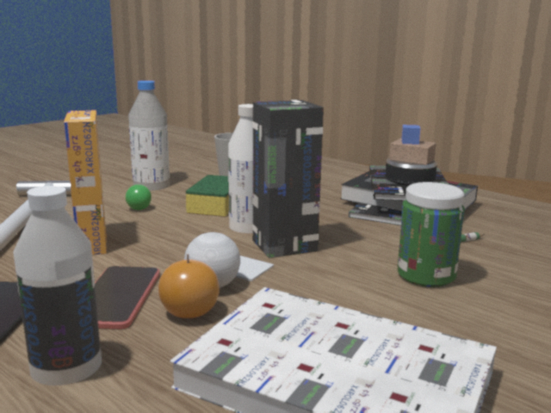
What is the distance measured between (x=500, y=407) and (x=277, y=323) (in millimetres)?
210

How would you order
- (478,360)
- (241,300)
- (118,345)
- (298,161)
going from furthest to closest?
1. (298,161)
2. (241,300)
3. (118,345)
4. (478,360)

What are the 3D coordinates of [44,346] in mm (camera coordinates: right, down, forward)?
(-198, 120, 499)

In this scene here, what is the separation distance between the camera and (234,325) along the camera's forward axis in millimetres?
560

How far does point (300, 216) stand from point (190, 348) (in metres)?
0.305

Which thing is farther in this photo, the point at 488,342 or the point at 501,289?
the point at 501,289

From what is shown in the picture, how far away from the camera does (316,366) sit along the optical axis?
49.8 cm

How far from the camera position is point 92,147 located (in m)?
0.744

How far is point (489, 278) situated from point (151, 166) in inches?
24.31

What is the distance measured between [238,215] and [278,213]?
0.382 feet

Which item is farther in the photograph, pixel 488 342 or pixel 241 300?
pixel 241 300

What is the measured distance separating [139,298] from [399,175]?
1.638 feet

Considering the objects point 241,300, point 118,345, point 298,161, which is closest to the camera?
point 118,345

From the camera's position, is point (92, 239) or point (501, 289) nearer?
point (501, 289)

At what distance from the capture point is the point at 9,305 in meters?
0.632

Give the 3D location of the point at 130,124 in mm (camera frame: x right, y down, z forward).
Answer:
(-263, -149, 1054)

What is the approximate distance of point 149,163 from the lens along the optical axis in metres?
1.061

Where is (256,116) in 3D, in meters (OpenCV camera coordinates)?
(-0.026, -0.120, 0.774)

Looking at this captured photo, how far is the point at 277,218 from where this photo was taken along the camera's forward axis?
0.771 meters

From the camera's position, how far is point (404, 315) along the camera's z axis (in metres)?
0.641

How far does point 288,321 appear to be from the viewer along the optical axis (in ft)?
1.869

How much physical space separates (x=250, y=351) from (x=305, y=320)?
0.076m

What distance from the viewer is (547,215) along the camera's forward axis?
97.4 centimetres
